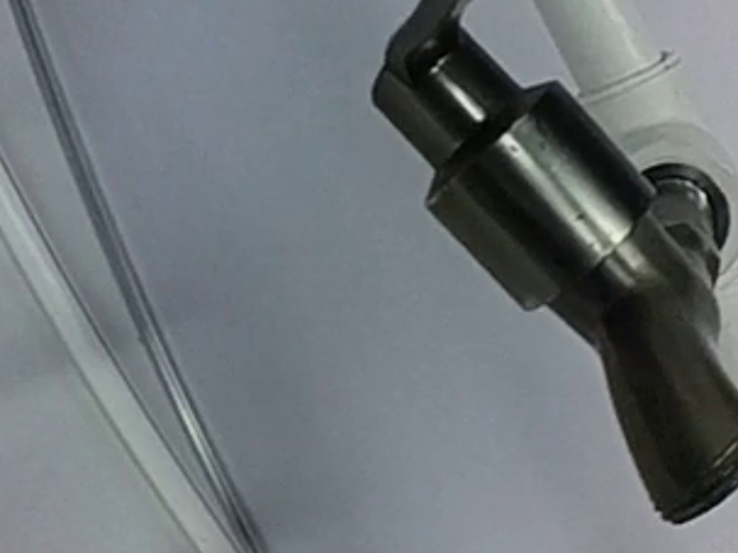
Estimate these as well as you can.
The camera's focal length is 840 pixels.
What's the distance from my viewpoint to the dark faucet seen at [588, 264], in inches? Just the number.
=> 4.9
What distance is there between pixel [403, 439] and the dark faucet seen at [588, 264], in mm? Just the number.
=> 504
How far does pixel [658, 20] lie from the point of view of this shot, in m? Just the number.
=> 0.503
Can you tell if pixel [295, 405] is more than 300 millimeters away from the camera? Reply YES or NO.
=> YES
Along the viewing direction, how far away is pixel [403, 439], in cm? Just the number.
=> 61.3
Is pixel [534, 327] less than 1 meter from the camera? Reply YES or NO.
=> YES
